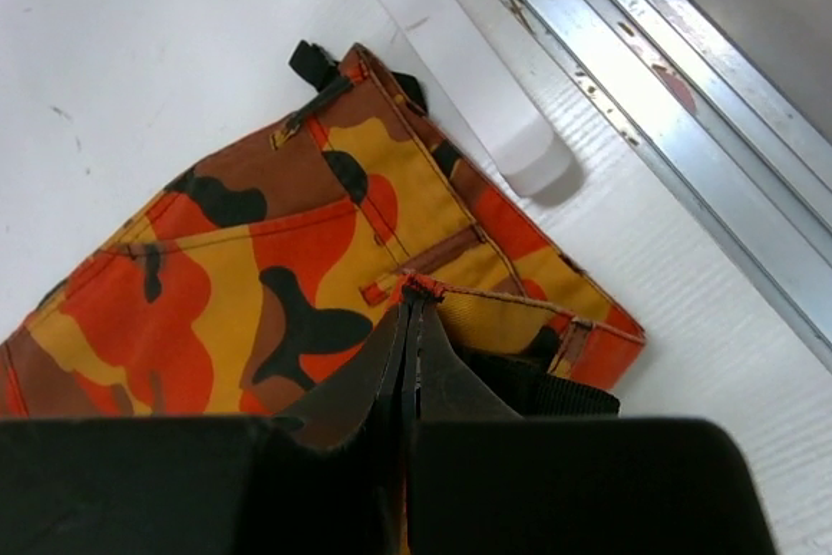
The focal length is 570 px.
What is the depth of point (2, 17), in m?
0.413
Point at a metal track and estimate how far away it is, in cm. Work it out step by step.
Location: (779, 200)
Edges: (650, 164), (755, 71)
Apparent span = sqrt((755 - 650)^2 + (164 - 71)^2) = 140 px
True span: about 5.6 cm
Distance = focal length * true span / apparent span = 570 * 5.6 / 140 = 22.8 cm
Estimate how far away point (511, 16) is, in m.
0.266
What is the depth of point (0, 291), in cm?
40.7
